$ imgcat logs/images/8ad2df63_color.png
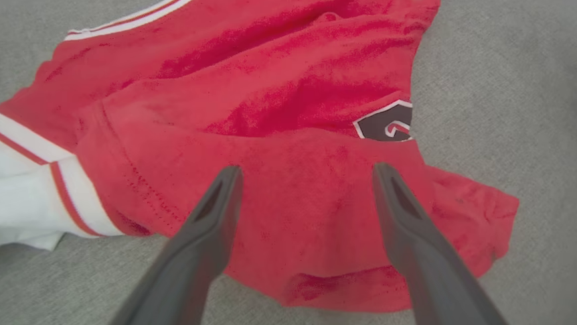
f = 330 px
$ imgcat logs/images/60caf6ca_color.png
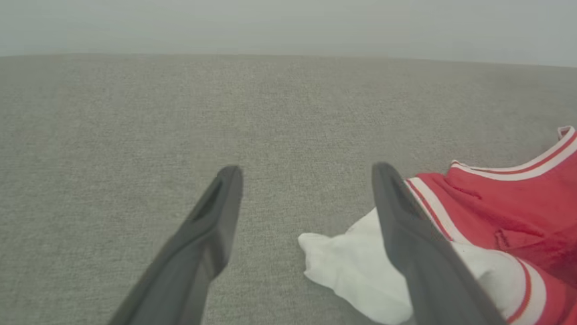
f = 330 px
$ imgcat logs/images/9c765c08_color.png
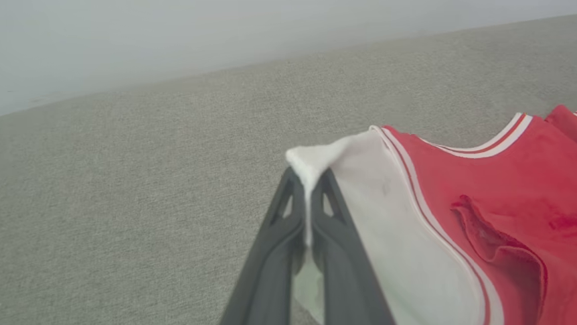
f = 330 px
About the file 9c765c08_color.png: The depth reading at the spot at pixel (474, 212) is 0.22 meters.
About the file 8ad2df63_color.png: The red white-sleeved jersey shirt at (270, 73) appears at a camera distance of 0.21 meters.
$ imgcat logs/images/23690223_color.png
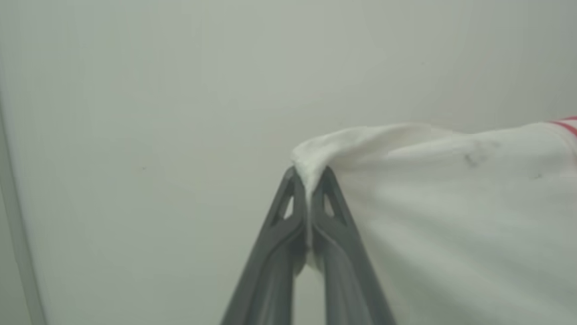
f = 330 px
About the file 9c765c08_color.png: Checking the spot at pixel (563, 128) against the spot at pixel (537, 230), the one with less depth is the spot at pixel (537, 230).
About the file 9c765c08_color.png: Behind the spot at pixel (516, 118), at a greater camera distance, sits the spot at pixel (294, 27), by 0.28 meters.
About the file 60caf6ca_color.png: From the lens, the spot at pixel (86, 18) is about 0.54 meters away.
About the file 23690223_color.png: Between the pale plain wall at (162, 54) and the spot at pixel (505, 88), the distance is 0.66 meters.
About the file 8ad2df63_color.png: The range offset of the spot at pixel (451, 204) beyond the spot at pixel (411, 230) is 0.09 meters.
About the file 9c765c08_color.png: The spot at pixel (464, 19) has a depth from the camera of 0.64 meters.
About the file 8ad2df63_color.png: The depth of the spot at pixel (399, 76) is 0.22 meters.
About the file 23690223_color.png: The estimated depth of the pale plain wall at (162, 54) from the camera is 0.59 meters.
